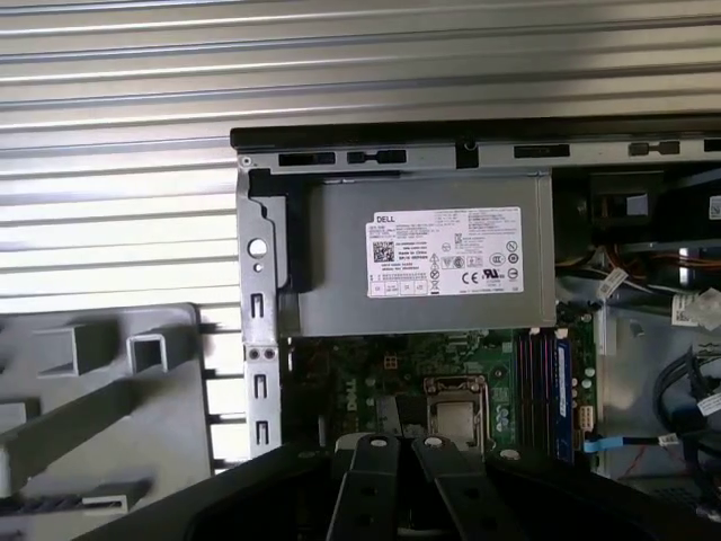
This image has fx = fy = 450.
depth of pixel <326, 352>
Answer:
about 36.3 centimeters
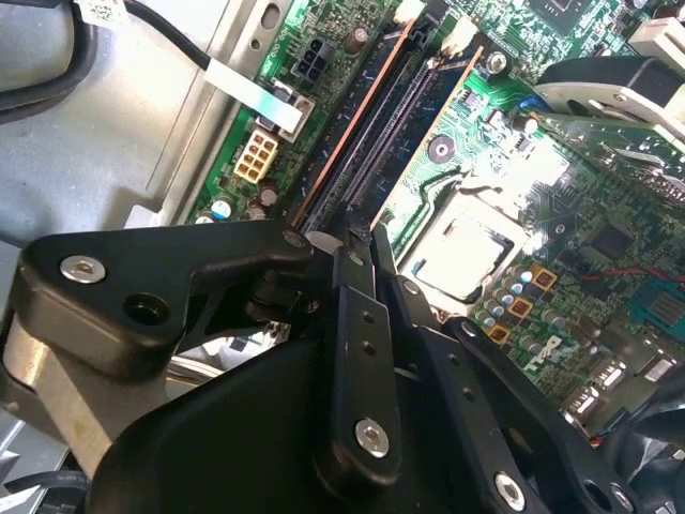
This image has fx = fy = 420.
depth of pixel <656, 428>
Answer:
about 18.5 centimeters
